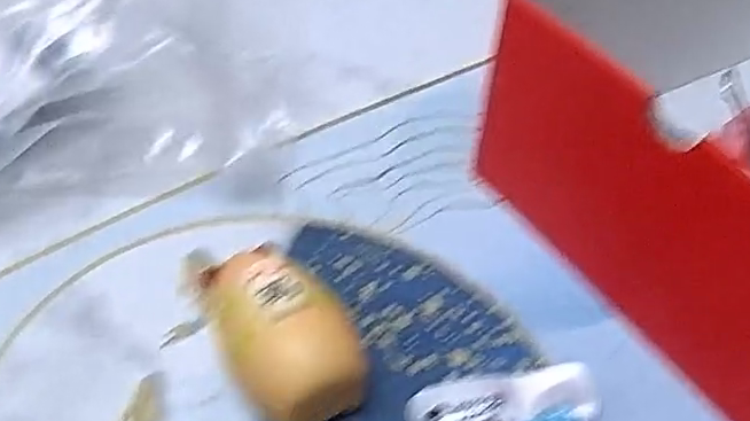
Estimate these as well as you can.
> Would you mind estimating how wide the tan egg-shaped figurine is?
4.9 cm.
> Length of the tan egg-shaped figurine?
7.0 cm.
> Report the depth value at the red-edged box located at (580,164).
35.7 cm.
